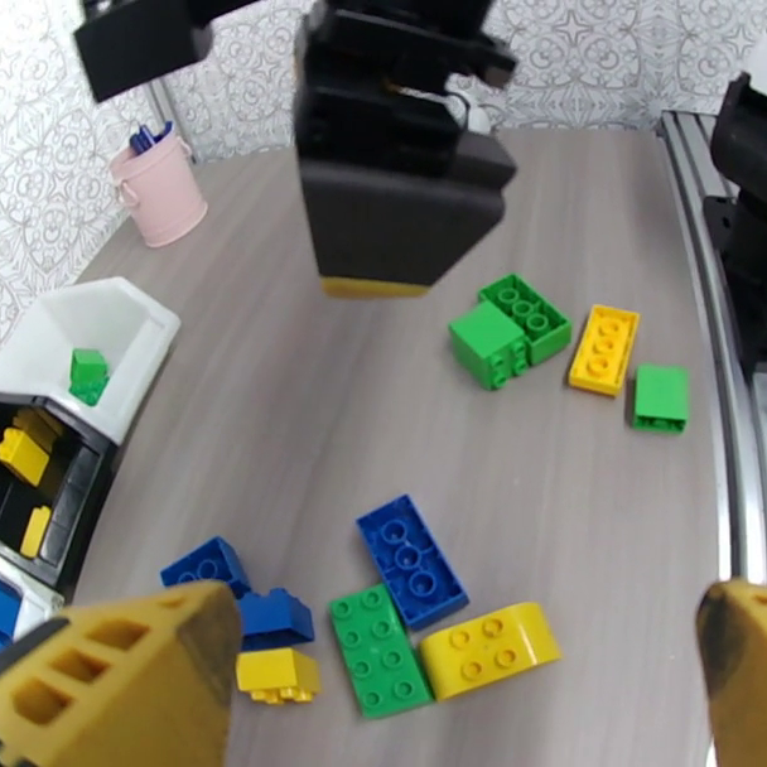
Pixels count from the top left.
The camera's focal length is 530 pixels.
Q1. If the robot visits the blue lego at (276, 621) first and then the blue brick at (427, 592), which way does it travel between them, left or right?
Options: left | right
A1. right

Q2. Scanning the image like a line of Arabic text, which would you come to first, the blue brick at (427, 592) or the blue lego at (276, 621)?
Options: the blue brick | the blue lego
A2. the blue brick

